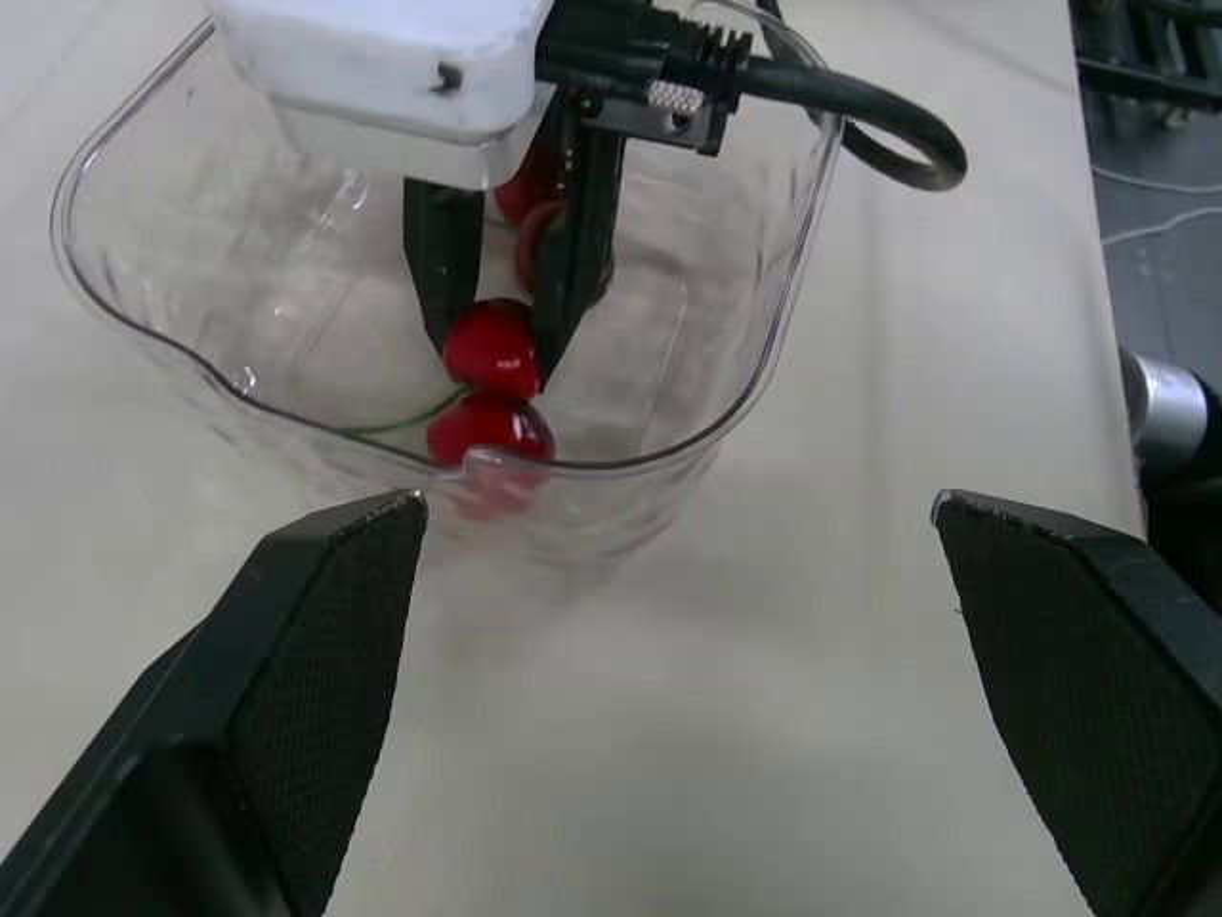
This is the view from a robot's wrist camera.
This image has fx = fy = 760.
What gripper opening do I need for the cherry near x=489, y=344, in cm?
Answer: About 2.6 centimeters.
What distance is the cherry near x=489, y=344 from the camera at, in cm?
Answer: About 20.8 centimeters.
